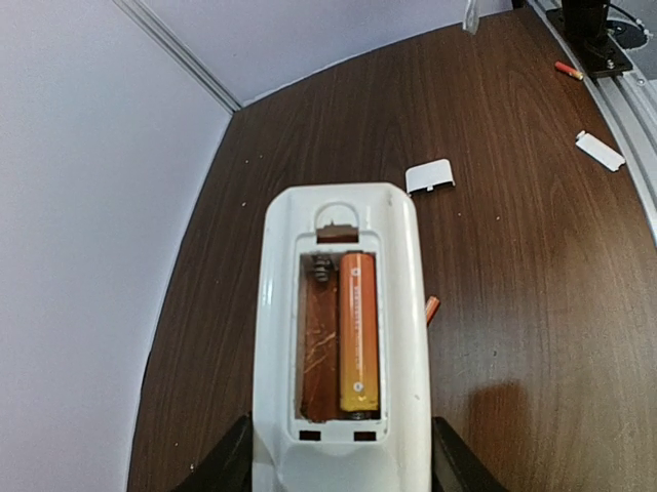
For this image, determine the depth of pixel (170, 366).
Looks like 47.6 cm.
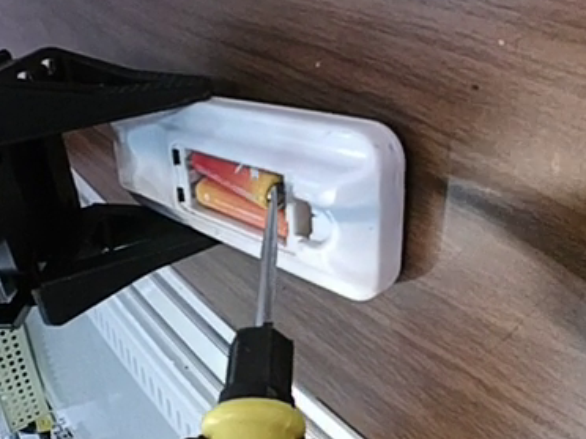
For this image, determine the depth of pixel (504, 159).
Looks like 11.4 cm.
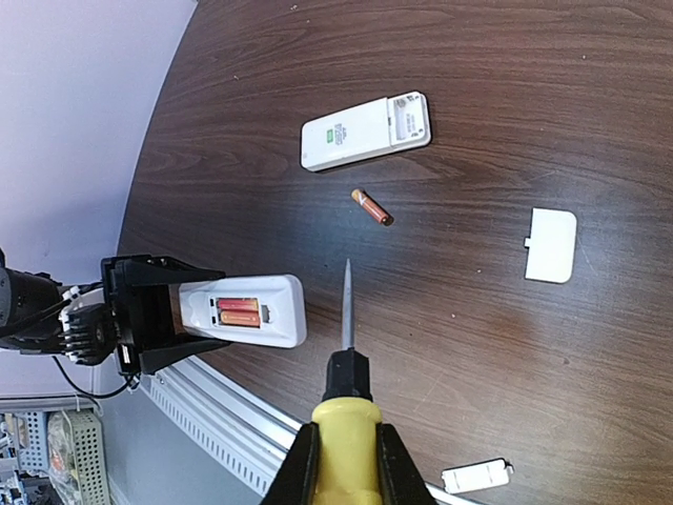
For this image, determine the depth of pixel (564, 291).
Looks like 23.6 cm.
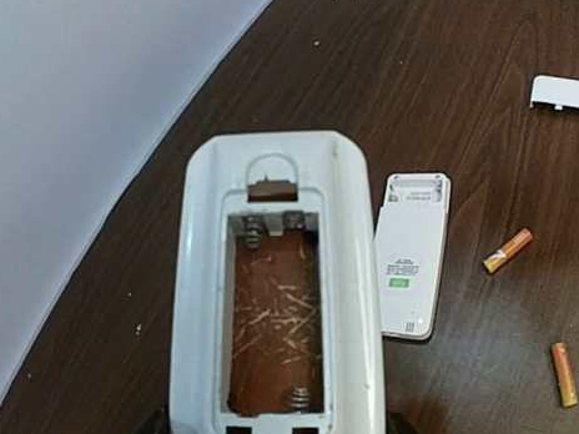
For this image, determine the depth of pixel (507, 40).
Looks like 38.5 cm.
